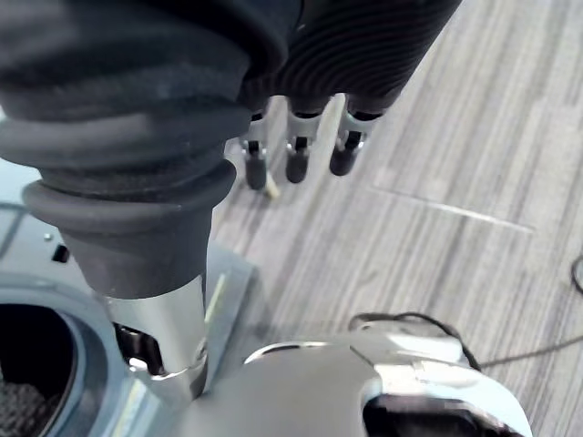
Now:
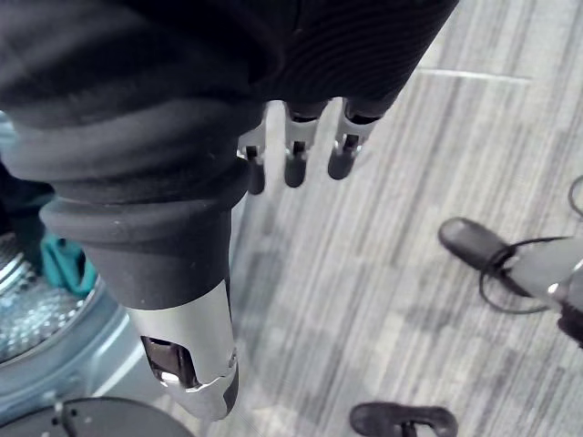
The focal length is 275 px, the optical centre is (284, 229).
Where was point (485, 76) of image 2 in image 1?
[490, 219]
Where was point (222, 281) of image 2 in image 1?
on the gripper
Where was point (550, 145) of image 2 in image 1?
[553, 296]
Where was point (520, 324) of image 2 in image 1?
out of view
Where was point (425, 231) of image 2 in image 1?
hidden
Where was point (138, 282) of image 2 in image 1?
on the gripper
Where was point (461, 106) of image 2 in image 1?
[467, 243]
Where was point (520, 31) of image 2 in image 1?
[524, 183]
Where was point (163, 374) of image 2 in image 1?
on the gripper
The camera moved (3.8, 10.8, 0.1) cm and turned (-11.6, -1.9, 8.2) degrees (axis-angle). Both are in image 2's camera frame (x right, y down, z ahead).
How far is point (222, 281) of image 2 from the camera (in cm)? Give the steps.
Same point in image 1: it moves with the camera, so can't triangulate
Estimated depth ≈ 8.4 cm
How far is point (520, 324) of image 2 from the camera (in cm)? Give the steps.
Same point in image 1: out of view, so can't triangulate
Estimated depth ≈ 51.0 cm
